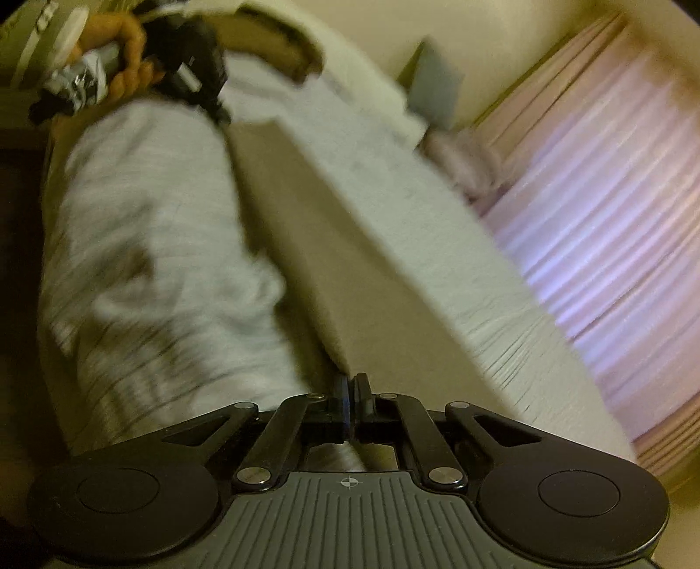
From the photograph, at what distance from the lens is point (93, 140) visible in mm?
190

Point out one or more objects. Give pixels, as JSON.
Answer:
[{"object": "white textured cover", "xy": [393, 197]}]

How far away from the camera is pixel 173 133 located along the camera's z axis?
0.239 meters

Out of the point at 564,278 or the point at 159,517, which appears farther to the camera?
the point at 564,278

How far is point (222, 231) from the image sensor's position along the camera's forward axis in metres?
0.202

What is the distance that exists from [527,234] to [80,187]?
6.767ft

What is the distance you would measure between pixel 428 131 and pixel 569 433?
1.565m

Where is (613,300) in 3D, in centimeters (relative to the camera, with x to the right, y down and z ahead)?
(151.9, -3.6, 141.6)

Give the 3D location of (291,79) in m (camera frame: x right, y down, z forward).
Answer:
(-0.109, -0.433, 0.507)

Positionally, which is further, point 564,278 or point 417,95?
point 564,278

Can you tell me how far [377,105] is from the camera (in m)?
1.171

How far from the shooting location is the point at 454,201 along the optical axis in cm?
114.8

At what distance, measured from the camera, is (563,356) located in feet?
2.797

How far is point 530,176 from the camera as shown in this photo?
169.4 centimetres

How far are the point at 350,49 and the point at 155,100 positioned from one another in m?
1.072

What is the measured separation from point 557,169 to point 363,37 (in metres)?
1.366

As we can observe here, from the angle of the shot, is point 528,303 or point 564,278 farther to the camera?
point 564,278

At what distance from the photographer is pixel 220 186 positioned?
9.21 inches
